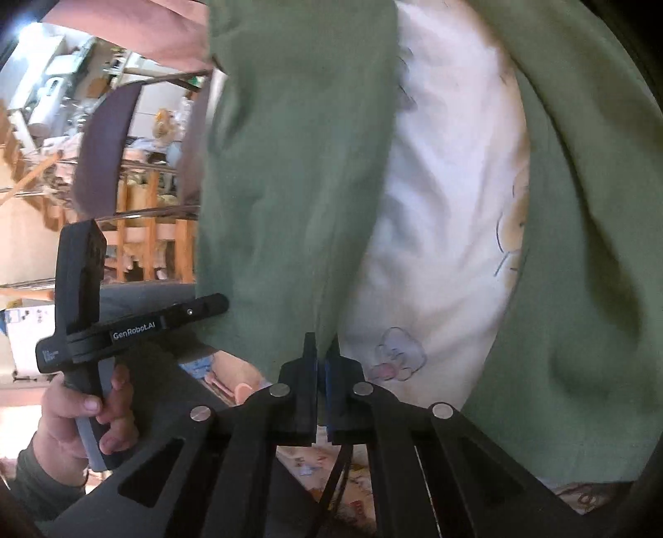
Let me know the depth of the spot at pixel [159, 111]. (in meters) 1.513
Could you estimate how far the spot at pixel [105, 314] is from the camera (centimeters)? 17.7
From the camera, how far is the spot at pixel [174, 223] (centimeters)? 141.0
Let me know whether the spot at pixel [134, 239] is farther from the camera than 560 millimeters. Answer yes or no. Yes
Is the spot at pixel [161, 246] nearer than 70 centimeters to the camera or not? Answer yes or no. No
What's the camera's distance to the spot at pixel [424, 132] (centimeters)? 11.4
